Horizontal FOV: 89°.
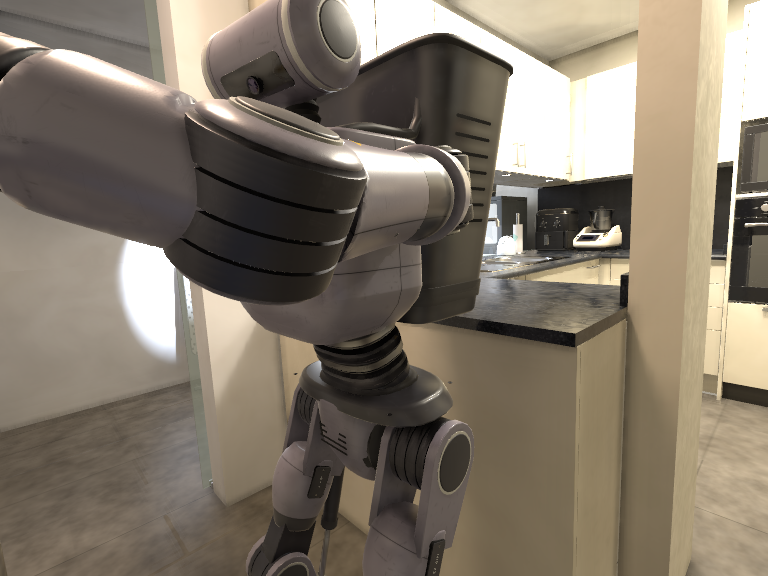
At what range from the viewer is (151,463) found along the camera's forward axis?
203.6 cm

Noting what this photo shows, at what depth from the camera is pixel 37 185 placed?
154 mm

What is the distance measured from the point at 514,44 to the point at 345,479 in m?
3.26

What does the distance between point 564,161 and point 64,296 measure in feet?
12.19

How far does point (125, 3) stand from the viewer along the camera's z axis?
2335 millimetres

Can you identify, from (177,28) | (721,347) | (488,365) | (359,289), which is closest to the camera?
(359,289)

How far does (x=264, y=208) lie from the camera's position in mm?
158

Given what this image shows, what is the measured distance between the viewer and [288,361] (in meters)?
1.75

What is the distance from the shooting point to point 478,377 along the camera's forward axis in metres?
1.01

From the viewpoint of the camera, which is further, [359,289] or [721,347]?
[721,347]

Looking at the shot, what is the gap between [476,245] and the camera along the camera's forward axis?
0.71 m

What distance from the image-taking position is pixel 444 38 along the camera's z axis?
56.6cm

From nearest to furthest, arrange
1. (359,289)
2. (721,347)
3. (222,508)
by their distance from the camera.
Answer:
(359,289)
(222,508)
(721,347)

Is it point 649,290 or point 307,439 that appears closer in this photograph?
point 307,439

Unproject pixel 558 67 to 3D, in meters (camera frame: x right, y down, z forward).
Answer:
(1.512, -1.911, 3.401)

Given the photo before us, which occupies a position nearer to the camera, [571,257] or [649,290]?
[649,290]

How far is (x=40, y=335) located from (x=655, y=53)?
3429 millimetres

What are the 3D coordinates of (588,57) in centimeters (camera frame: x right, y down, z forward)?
(168.0, -189.3, 322.4)

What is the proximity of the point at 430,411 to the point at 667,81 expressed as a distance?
942 millimetres

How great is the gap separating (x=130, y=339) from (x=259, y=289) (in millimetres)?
3315

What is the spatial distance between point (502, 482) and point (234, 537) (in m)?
1.11

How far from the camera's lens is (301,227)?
0.17m

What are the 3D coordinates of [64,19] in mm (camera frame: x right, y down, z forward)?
(-2009, -1688, 2467)
